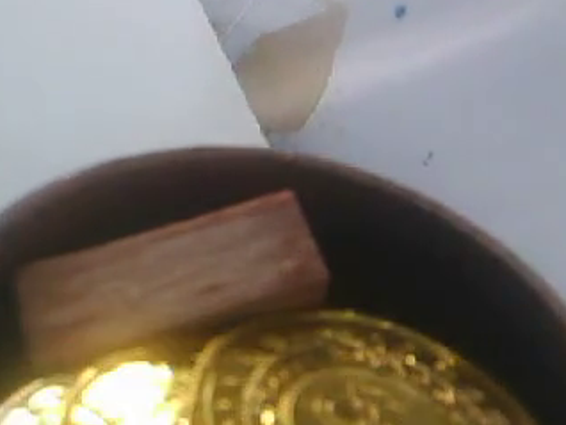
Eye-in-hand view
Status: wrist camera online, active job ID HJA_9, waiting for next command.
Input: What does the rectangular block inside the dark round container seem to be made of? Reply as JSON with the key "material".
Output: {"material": "wood"}
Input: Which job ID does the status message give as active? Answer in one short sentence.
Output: The active job ID is HJA_9.
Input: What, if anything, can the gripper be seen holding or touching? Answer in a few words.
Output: Nothing; no gripper is visible
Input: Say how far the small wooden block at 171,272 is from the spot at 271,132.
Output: 72.4 cm.
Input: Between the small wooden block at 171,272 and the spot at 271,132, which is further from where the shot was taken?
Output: The spot at 271,132.
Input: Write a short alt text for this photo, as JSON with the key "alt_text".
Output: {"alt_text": "A rectangular block and shiny gold coin-like discs in a dark round container on a pale surface"}
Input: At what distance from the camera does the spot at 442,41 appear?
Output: 72.5 cm.
